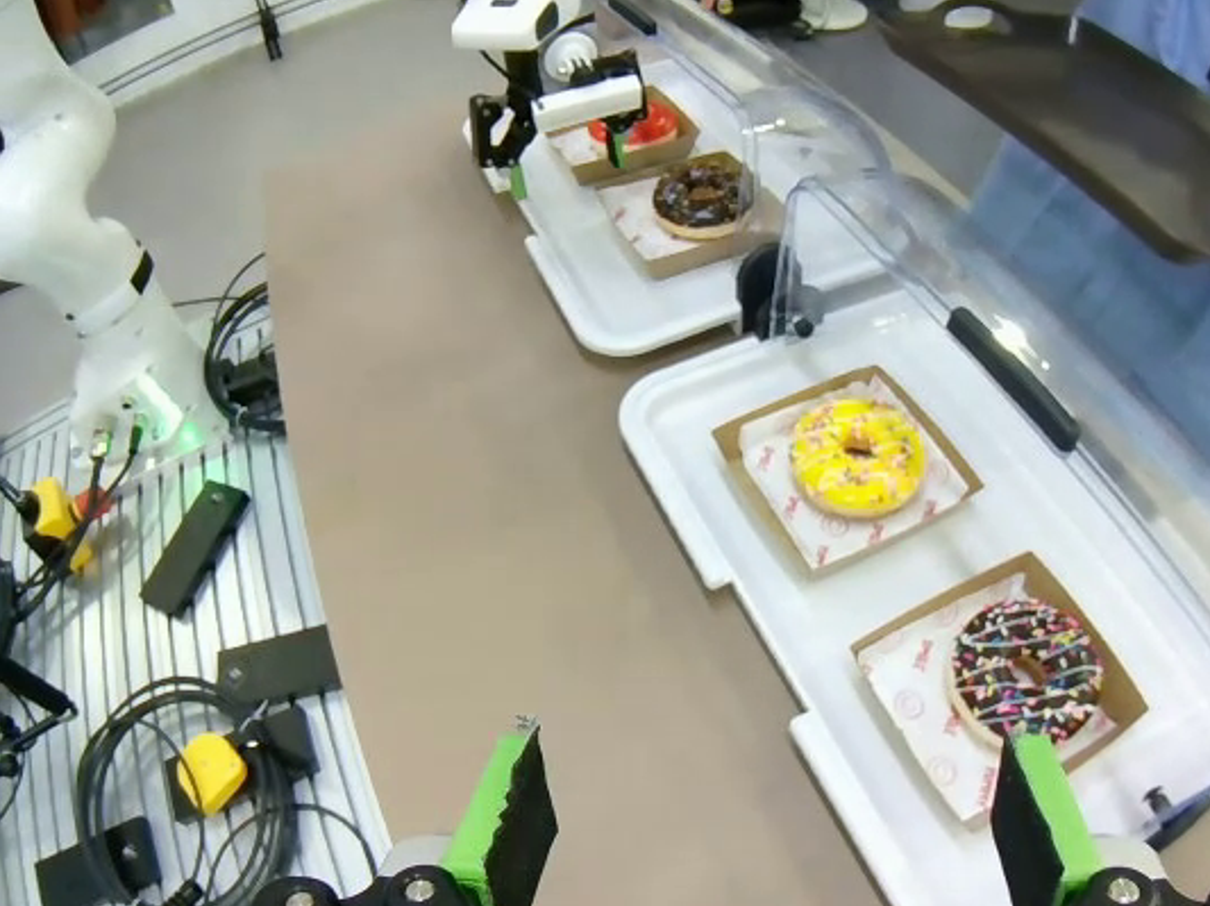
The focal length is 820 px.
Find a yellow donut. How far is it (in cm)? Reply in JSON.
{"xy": [856, 455], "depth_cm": 55.1}
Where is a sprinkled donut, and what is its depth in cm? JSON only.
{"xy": [1024, 659], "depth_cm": 45.4}
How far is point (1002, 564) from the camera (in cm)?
49.2
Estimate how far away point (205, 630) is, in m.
0.666
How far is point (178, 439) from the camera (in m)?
0.768
